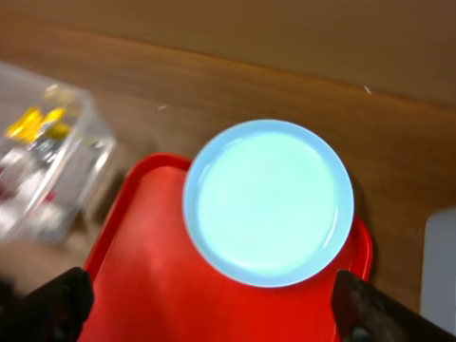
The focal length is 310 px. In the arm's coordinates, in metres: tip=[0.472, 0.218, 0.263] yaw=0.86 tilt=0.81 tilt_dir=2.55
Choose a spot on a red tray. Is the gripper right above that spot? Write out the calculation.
Red tray: at (166, 299)
Where the gripper would land: (237, 288)
Error right in the picture ≈ -0.082 m
Error up in the picture ≈ -0.012 m
Picture right, in the arm's axes = (cos(yaw), sin(yaw)) = (cos(0.86), sin(0.86)) = (0.652, 0.758)
Picture up, in the arm's axes = (-sin(yaw), cos(yaw)) = (-0.758, 0.652)
Move = error right × picture right + error up × picture up = -0.082 × (0.652, 0.758) + (-0.012) × (-0.758, 0.652) = (-0.044, -0.070) m
Goal = tip + move = (0.472, 0.218) + (-0.044, -0.070) = (0.428, 0.148) m
Length of the move = √((-0.044)² + (-0.070)²) = 0.083 m
Lined up (within 0.02 m)? 0.083 ≥ 0.02, so no
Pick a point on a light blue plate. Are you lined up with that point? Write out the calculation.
Light blue plate: at (267, 199)
Where the gripper would land: (237, 288)
Error right in the picture ≈ 0.037 m
Error up in the picture ≈ 0.099 m
Picture right, in the arm's axes = (cos(yaw), sin(yaw)) = (cos(0.86), sin(0.86)) = (0.652, 0.758)
Picture up, in the arm's axes = (-sin(yaw), cos(yaw)) = (-0.758, 0.652)
Move = error right × picture right + error up × picture up = 0.037 × (0.652, 0.758) + 0.099 × (-0.758, 0.652) = (-0.051, 0.093) m
Goal = tip + move = (0.472, 0.218) + (-0.051, 0.093) = (0.421, 0.311) m
Length of the move = √((-0.051)² + 0.093²) = 0.106 m
Lined up (within 0.02 m)? 0.106 ≥ 0.02, so no
